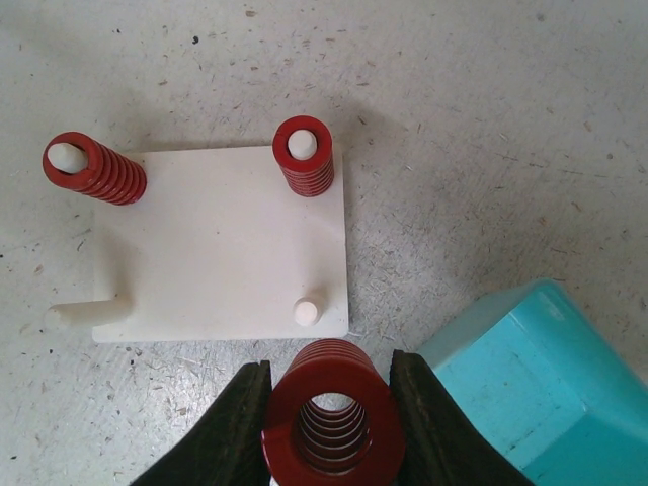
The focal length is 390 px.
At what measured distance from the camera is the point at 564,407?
23.4 cm

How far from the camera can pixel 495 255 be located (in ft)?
0.810

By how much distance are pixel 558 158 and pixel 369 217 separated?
128mm

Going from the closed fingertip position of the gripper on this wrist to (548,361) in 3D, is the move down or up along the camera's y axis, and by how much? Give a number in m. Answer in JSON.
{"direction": "down", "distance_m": 0.040}

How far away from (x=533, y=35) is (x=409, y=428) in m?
0.282

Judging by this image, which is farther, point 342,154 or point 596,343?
point 342,154

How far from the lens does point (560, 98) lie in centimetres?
25.5

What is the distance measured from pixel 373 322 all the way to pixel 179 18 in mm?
246

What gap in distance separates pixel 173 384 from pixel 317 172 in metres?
0.165

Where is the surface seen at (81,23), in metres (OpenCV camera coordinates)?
(-0.169, -0.154, 0.275)

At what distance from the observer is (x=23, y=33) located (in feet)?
0.908

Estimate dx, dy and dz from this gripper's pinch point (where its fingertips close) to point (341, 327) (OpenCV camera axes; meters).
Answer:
(0.011, 0.018, 0.139)

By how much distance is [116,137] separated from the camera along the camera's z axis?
266 millimetres

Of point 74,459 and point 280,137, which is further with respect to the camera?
point 74,459

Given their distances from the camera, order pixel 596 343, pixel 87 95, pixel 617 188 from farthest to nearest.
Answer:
pixel 87 95 → pixel 617 188 → pixel 596 343

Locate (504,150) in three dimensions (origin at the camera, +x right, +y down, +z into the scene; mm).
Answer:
(119, -59, 253)

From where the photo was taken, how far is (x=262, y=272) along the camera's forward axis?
0.780 ft

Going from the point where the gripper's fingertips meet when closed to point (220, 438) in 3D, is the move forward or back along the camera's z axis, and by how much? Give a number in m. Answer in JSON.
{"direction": "back", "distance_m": 0.035}

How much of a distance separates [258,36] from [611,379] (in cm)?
29.1

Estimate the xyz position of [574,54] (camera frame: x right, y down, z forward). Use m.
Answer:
(0.168, -0.124, 0.258)

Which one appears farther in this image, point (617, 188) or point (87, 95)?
point (87, 95)

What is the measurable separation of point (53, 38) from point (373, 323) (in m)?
0.296

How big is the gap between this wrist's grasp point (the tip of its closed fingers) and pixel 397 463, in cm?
2.5

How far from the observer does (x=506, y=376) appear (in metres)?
0.237

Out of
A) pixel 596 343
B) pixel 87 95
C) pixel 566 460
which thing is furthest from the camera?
pixel 87 95

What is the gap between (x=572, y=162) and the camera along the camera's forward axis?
0.823ft

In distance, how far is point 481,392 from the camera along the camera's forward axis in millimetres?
237
